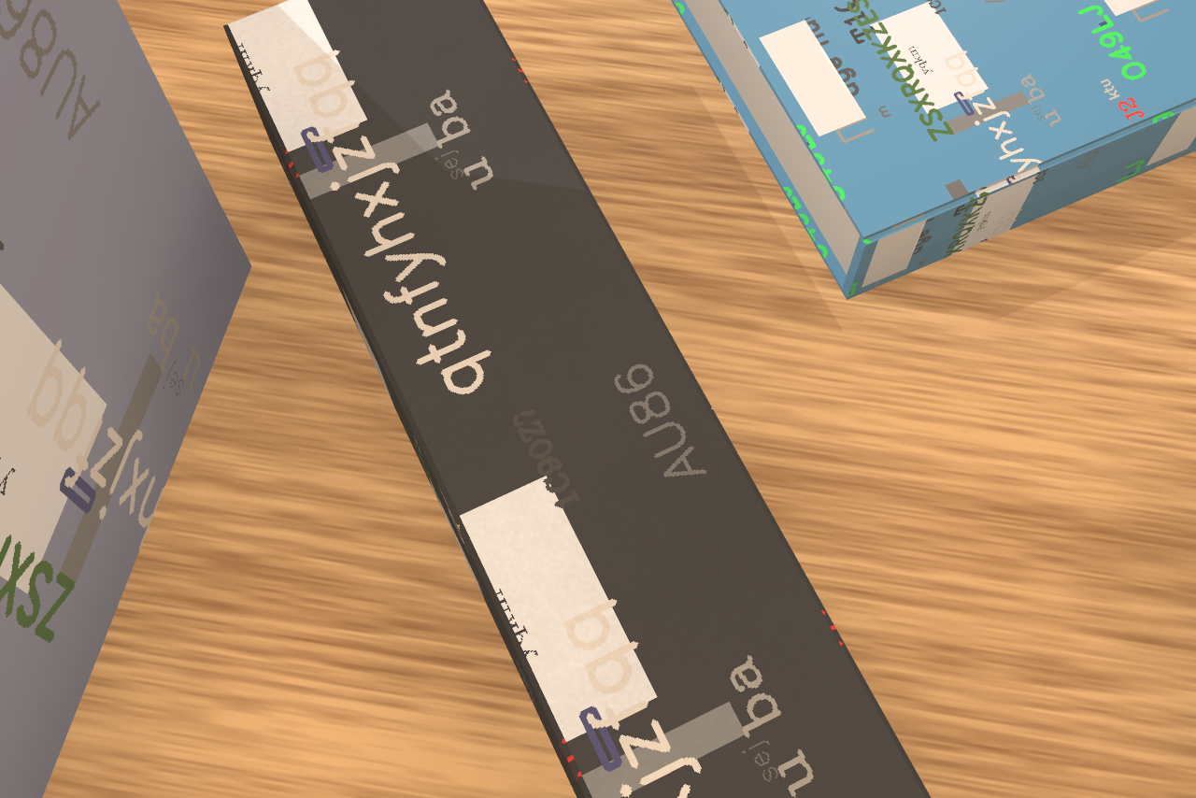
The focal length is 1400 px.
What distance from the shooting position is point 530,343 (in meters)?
0.21

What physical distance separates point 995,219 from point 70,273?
0.506 feet

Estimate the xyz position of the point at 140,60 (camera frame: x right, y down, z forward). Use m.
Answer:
(-0.064, -0.047, 0.195)

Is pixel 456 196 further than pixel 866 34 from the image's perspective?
No

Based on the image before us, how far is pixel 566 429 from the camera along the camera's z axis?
0.668 feet

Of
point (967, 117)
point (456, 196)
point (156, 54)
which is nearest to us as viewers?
point (456, 196)

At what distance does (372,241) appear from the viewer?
21.6cm

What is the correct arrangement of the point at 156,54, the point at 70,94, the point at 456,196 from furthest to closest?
the point at 156,54, the point at 456,196, the point at 70,94

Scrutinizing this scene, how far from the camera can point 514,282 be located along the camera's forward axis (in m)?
0.21

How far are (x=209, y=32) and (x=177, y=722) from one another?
134 millimetres

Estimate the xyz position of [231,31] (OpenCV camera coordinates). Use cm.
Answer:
(-6.0, -6.1, 23.1)

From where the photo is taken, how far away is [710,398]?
9.63 inches

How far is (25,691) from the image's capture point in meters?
0.20

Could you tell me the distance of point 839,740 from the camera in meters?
0.19

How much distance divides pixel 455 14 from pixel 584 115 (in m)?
0.04

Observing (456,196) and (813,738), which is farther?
(456,196)

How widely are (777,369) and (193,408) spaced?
4.01 inches

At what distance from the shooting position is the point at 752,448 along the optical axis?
0.24 m

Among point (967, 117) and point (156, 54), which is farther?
point (156, 54)

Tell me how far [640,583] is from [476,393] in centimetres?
3.7

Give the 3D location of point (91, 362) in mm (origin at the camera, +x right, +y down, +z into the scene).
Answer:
(-73, -5, 202)

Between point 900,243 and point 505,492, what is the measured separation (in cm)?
8.5

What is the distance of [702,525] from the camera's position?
19.8 centimetres
